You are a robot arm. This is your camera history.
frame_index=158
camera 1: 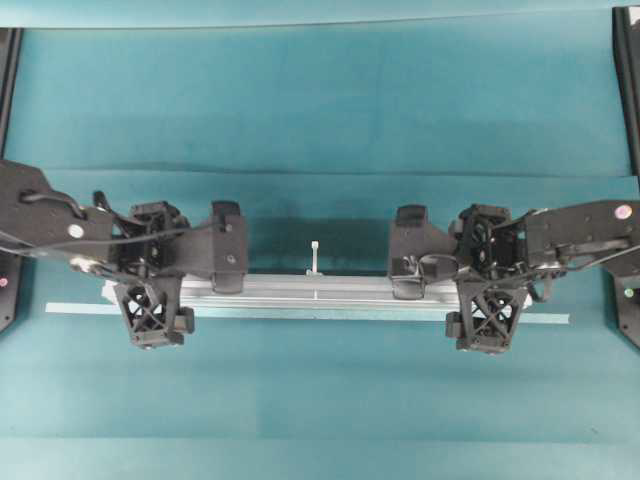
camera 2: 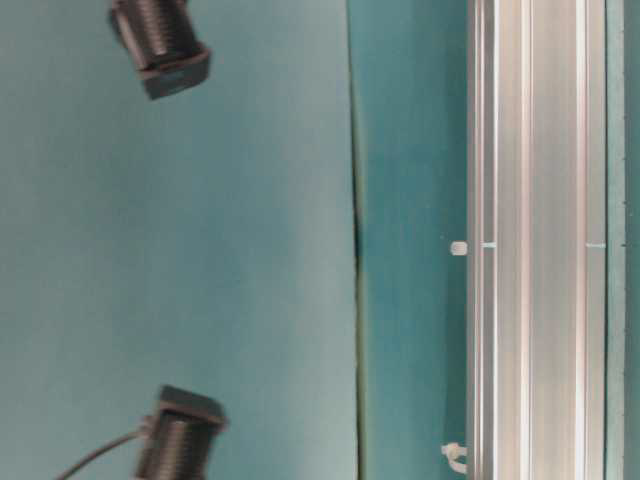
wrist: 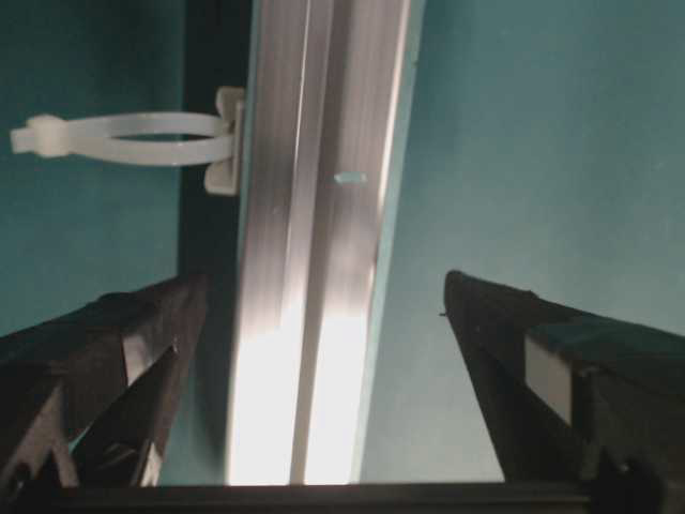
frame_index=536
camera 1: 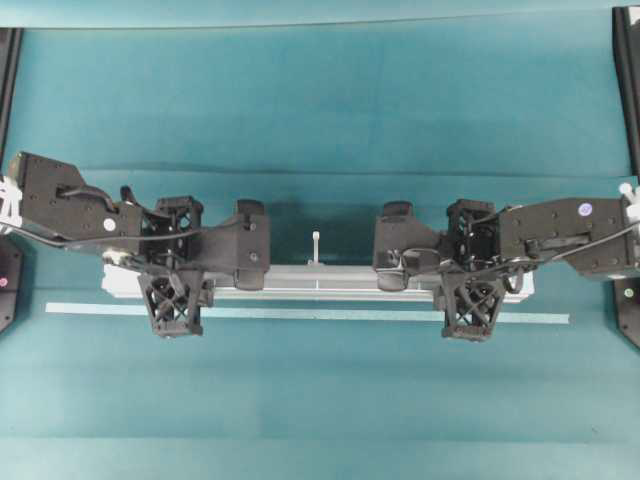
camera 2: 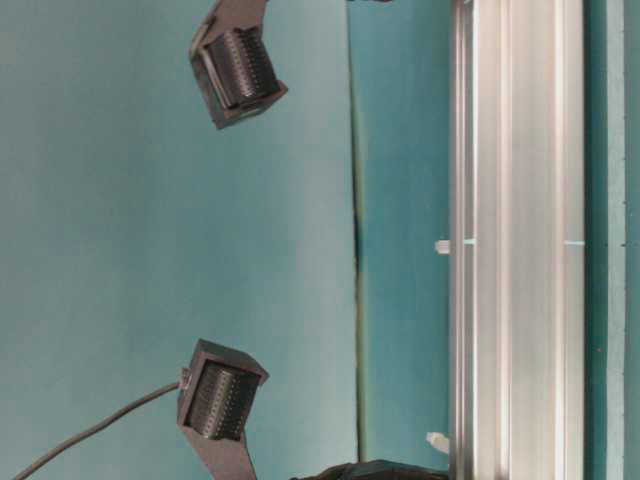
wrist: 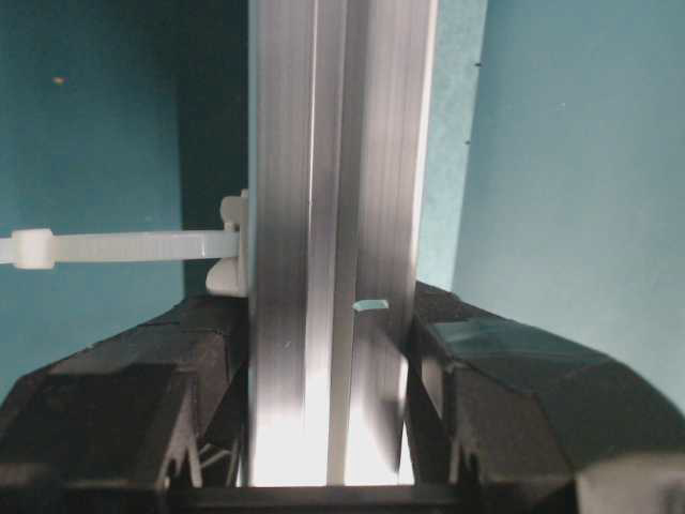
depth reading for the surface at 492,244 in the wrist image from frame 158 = 203 millimetres
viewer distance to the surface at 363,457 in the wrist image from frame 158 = 227 millimetres
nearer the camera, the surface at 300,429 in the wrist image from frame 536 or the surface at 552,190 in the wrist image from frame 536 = the surface at 300,429 in the wrist image from frame 536
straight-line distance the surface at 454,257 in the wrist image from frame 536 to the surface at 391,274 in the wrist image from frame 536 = 72 millimetres
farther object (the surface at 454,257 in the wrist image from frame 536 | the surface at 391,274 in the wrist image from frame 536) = the surface at 454,257 in the wrist image from frame 536
